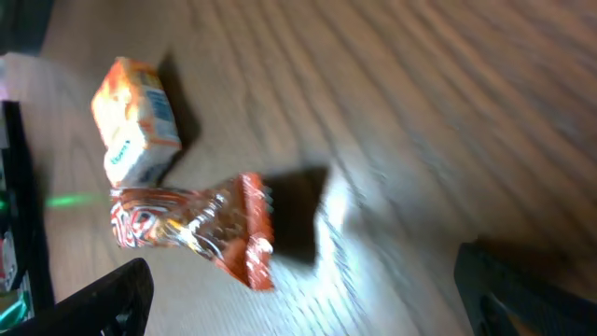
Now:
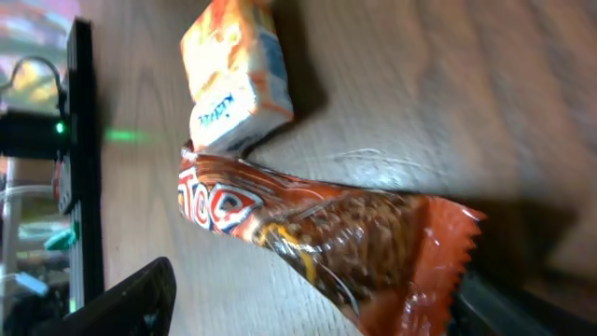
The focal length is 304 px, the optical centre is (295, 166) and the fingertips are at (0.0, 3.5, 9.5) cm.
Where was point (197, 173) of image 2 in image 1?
[121, 203]
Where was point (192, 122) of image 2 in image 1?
[106, 164]
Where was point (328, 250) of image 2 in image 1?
[198, 224]
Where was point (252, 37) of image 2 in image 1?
[139, 95]
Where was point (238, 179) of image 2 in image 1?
[152, 200]
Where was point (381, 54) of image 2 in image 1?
[224, 92]
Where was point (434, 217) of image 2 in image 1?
[244, 182]
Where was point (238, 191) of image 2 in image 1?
[151, 208]
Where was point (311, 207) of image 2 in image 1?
[190, 203]
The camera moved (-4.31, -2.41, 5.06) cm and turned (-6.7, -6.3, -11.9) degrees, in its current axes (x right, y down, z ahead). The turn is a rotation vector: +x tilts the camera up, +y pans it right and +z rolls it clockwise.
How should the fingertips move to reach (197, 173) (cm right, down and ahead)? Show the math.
Same point in image 1: (121, 203)
Lens distortion: small
Corrected for the turn = (121, 203) rotated by (6.7, 6.3, 11.9) degrees = (163, 135)
Shift in y = 135 − 173 = -38 px
Pixels from centre = 135 − 166 = -31 px
Depth = (focal length × move down − pixels from centre × move ahead) / shift = (304 × (-2.41) − (-31) × 5.06) / (-38) = (-732.64 − (-156.86)) / (-38) = -575.78 / (-38) = 15.2 cm
Right of the camera = (x − centre x) × depth / focal length = (197 − 295) × 15.2 / 304 = -4.9 cm
Down from the camera = (y − centre y) × depth / focal length = (173 − 166) × 15.2 / 304 = 0.3 cm
From the fingertips = (right, down, depth) − fingertips = (-4.9, 0.3, 15.2) − (0.0, 3.5, 9.5) = (-4.9, -3.2, 5.7) cm
Is that point where the fingertips would close? no
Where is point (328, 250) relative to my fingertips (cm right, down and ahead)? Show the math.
Same point in image 1: (198, 224)
Lens distortion: small
Corrected for the turn = (198, 224) rotated by (6.7, 6.3, 11.9) degrees = (229, 170)
Shift in x = 229 − 328 = -99 px
Pixels from centre = 229 − 295 = -66 px
Depth = (focal length × move right − pixels from centre × move ahead) / shift = (304 × (-4.31) − (-66) × 5.06) / (-99) = (-1310.24 − (-333.96)) / (-99) = -976.28 / (-99) = 9.9 cm
Right of the camera = (x − centre x) × depth / focal length = (328 − 295) × 9.9 / 304 = 1.1 cm
Down from the camera = (y − centre y) × depth / focal length = (250 − 166) × 9.9 / 304 = 2.7 cm
From the fingertips = (right, down, depth) − fingertips = (1.1, 2.7, 9.9) − (0.0, 3.5, 9.5) = (1.1, -0.8, 0.4) cm
Is that point where the fingertips would close? maybe
